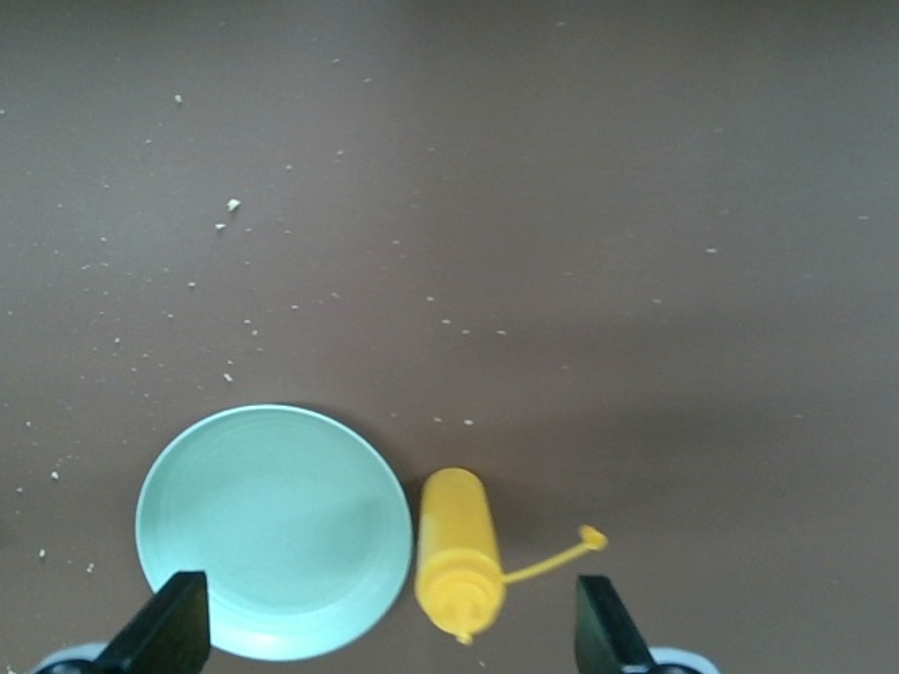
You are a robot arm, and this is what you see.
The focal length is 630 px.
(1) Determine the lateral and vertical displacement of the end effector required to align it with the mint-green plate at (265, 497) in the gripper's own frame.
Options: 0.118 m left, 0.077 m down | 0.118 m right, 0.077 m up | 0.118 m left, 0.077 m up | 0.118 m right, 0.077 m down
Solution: 0.118 m left, 0.077 m down
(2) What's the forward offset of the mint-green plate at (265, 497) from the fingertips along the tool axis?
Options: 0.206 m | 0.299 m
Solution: 0.299 m
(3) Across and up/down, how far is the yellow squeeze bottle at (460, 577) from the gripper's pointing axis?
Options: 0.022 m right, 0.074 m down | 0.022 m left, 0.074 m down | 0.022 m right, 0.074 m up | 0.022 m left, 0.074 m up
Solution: 0.022 m right, 0.074 m down
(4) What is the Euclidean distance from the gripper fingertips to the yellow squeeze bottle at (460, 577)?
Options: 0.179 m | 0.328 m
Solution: 0.179 m
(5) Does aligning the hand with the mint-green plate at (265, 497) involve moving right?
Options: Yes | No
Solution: No
